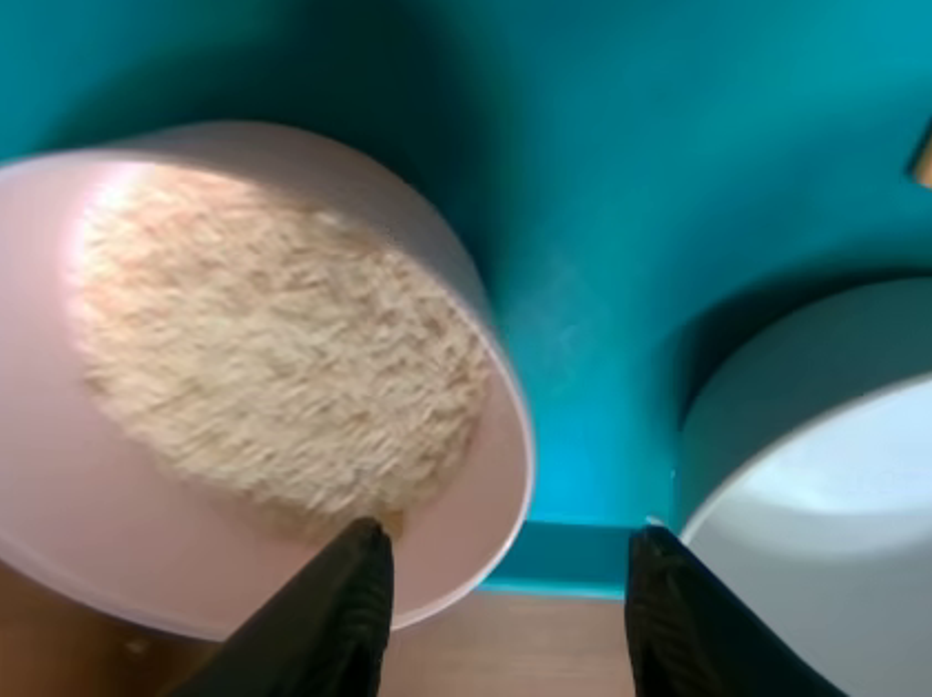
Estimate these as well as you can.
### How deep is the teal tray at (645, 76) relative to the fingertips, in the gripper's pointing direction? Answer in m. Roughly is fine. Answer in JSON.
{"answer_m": 0.07}

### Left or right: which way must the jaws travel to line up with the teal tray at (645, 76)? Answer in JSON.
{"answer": "right"}

